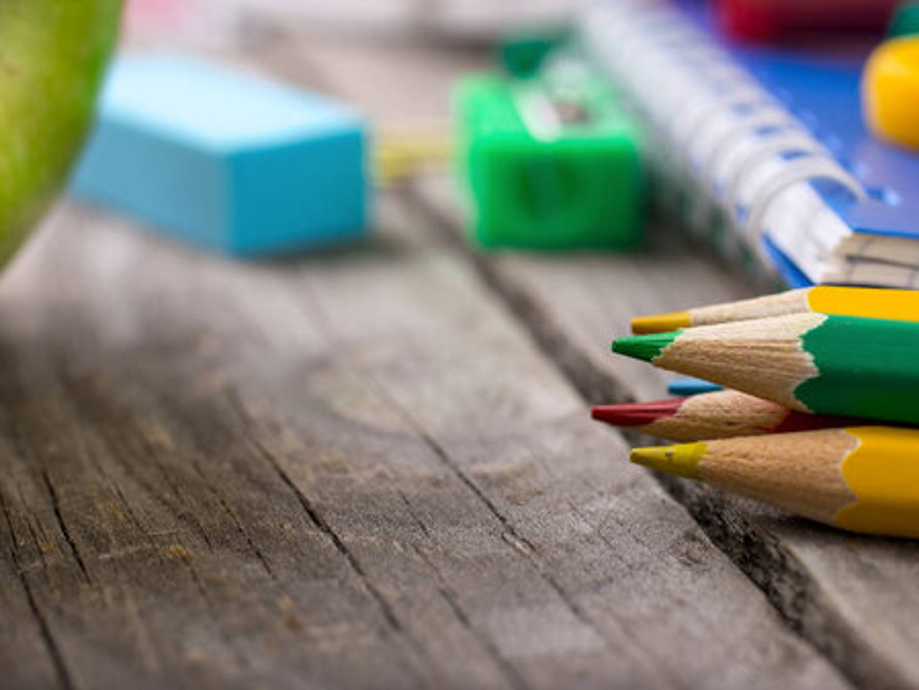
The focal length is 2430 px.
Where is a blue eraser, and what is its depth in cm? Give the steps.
Pixel: (226, 158)
Opposite edges: (97, 127), (367, 191)
Apparent size = sqrt((367 - 97)^2 + (191 - 127)^2) = 277 px
Actual size ≈ 4.1 cm
Depth = focal length * actual size / apparent size = 2430 * 4.1 / 277 = 36.0 cm
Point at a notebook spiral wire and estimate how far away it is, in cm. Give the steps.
Pixel: (707, 125)
Opposite edges: (608, 1), (784, 224)
Apparent size = sqrt((784 - 608)^2 + (224 - 1)^2) = 284 px
Actual size ≈ 4.0 cm
Depth = focal length * actual size / apparent size = 2430 * 4.0 / 284 = 34.2 cm
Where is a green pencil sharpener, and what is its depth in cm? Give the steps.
Pixel: (551, 160)
Opposite edges: (479, 76), (623, 246)
Apparent size = sqrt((623 - 479)^2 + (246 - 76)^2) = 223 px
Actual size ≈ 3.2 cm
Depth = focal length * actual size / apparent size = 2430 * 3.2 / 223 = 34.9 cm
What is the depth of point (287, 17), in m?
0.485
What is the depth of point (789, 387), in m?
0.254
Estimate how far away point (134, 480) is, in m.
0.275
